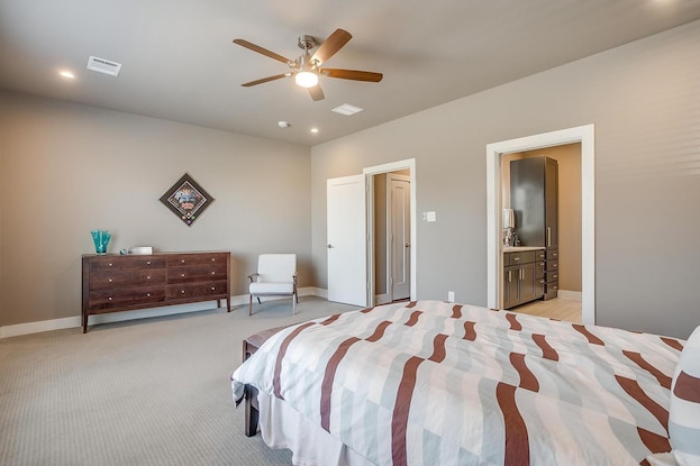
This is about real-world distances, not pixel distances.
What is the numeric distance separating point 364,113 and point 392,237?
7.37ft

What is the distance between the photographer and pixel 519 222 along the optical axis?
5.76m

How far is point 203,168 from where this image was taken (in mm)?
5126

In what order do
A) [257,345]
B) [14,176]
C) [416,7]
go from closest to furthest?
[257,345]
[416,7]
[14,176]

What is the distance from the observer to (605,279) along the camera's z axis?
9.96 feet

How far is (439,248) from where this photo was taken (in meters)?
4.30

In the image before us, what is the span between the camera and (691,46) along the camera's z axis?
2.62 m

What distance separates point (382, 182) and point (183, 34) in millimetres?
3690

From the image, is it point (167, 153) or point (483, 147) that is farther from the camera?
point (167, 153)

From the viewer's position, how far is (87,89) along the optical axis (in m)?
3.73

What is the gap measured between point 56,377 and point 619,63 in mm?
5424

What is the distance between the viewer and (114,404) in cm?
227

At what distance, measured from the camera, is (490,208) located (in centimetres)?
379

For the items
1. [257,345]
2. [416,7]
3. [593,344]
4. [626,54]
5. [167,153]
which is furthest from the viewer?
[167,153]

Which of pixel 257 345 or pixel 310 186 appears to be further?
pixel 310 186

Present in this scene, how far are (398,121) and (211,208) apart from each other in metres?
3.11

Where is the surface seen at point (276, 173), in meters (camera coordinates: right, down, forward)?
(-1.29, -1.05, 5.90)

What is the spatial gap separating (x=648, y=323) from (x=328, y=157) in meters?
4.76

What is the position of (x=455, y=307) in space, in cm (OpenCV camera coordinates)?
(72, 51, 229)

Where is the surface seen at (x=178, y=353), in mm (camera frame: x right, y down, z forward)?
(-1685, 1179, 3269)

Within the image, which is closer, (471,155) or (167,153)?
(471,155)

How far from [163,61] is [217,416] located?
10.1 feet

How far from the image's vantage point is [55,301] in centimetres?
404
